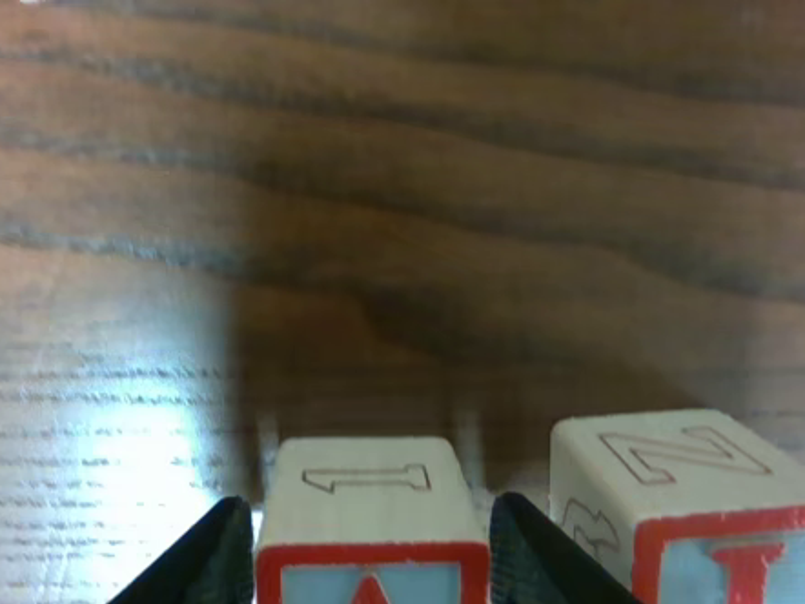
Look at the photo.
From the fingertips, the distance to the block located at (703, 517) comes to 4.9 cm.
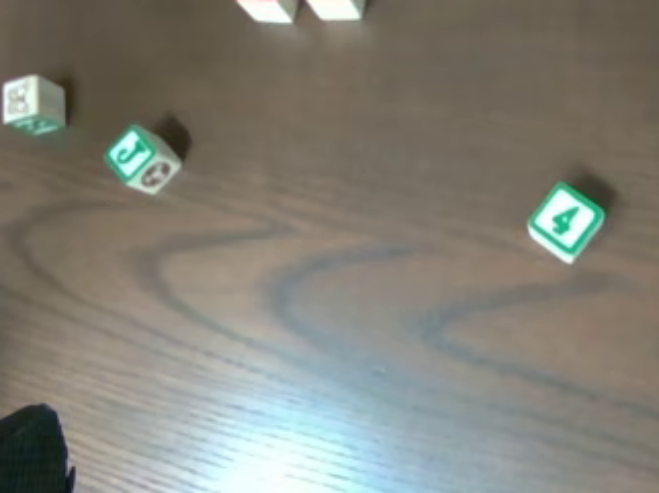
From the fingertips, the distance to the block located at (569, 217) comes to 27.1 cm.
